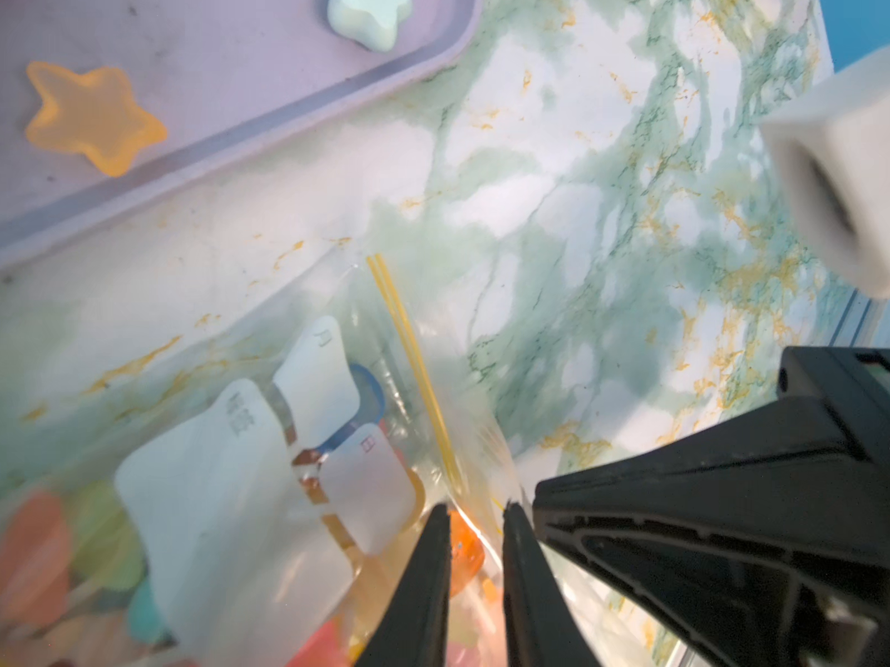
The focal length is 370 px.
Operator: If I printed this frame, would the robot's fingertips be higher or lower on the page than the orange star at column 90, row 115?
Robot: The robot's fingertips are lower in the frame.
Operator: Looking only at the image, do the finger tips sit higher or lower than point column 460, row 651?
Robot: The finger tips are higher in the image.
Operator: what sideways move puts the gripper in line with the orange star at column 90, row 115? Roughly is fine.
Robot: Roughly 3 in left.
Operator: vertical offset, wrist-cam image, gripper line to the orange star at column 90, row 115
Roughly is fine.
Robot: Just 3 in up.
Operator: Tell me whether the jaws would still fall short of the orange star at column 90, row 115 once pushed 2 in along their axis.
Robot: No.
